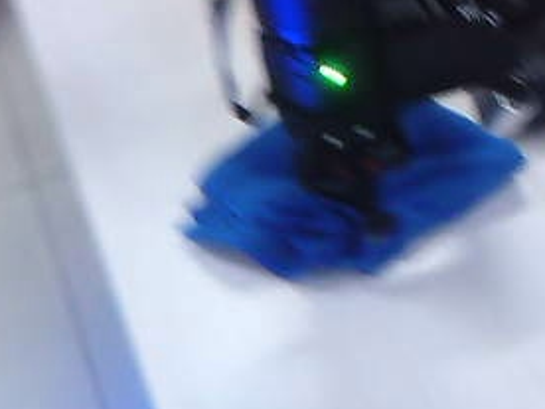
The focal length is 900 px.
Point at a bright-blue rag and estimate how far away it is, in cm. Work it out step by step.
Position in the image: (257, 212)
Edges: (194, 219), (518, 168)
Apparent size = sqrt((518 - 194)^2 + (219 - 168)^2) = 328 px
Actual size ≈ 19.8 cm
Depth = focal length * actual size / apparent size = 900 * 19.8 / 328 = 54.3 cm
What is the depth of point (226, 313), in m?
0.513
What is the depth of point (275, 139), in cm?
53.2
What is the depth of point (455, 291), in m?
0.518
